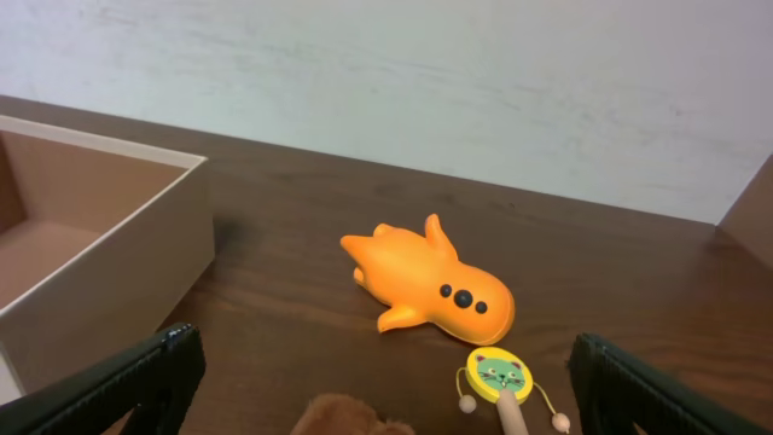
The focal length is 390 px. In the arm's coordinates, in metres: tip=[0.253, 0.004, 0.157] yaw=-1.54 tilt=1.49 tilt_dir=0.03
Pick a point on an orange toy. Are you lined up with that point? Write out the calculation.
Orange toy: at (430, 284)
Going straight down, the gripper lands: below the picture
Offset right in the picture ≈ 0.047 m
Offset up in the picture ≈ 0.178 m
Picture right, in the arm's axes = (cos(yaw), sin(yaw)) = (cos(-1.54), sin(-1.54)) = (0.031, -1.000)
Picture up, in the arm's axes = (-sin(yaw), cos(yaw)) = (1.000, 0.031)
Move = offset right × picture right + offset up × picture up = 0.047 × (0.031, -1.000) + 0.178 × (1.000, 0.031) = (0.179, -0.041) m
New position = tip + move = (0.253, 0.004) + (0.179, -0.041) = (0.432, -0.037) m
Length of the move = √(0.179² + (-0.041)²) = 0.184 m
Lined up (within 0.02 m)? 0.184 ≥ 0.02, so no
